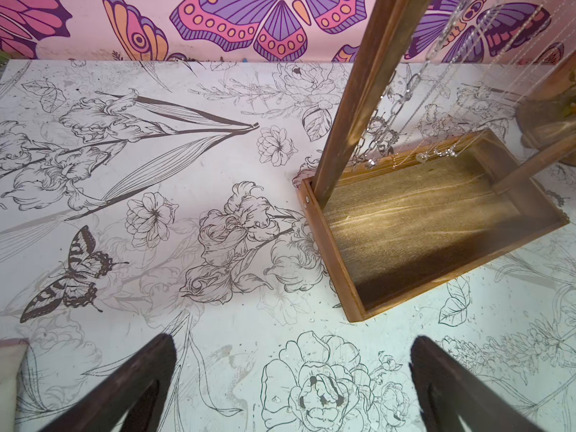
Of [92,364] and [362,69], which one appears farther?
[92,364]

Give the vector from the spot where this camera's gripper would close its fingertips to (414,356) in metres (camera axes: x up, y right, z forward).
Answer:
(-0.004, 0.049, 0.001)

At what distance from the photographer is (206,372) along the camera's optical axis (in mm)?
225

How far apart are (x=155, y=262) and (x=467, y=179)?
423 mm

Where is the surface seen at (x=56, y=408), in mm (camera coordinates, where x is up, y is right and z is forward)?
(-147, -189, 205)

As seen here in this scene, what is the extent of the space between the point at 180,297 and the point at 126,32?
0.380m

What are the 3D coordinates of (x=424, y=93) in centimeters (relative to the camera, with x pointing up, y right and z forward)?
(20.3, 24.1, 41.9)

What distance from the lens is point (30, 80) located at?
0.337 m

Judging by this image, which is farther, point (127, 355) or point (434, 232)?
point (434, 232)

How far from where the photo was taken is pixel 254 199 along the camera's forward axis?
0.985 feet

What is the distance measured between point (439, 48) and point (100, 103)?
59.6cm

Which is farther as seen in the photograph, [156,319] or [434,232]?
[434,232]

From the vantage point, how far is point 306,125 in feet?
1.178

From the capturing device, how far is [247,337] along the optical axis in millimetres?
239

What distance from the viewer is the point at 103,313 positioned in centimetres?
23.5

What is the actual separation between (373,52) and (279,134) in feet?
0.708

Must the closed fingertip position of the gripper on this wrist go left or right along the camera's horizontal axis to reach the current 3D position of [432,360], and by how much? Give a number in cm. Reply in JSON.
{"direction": "right", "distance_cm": 4.9}

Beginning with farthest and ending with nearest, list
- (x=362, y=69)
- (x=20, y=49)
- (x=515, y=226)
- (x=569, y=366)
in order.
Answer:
(x=20, y=49) > (x=515, y=226) > (x=569, y=366) > (x=362, y=69)

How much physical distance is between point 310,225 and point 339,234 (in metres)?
0.036

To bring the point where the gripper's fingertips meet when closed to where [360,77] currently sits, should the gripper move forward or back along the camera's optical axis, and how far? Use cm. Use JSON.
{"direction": "forward", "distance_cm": 6.0}

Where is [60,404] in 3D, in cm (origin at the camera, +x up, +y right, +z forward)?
(-14.5, -18.7, 20.6)

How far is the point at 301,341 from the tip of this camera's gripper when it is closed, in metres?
0.162

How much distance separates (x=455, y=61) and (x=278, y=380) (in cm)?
63.9

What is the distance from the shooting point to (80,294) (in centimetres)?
24.0

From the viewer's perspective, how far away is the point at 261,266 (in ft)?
0.880

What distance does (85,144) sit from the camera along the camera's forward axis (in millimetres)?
306

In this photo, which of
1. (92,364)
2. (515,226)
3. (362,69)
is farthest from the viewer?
(515,226)
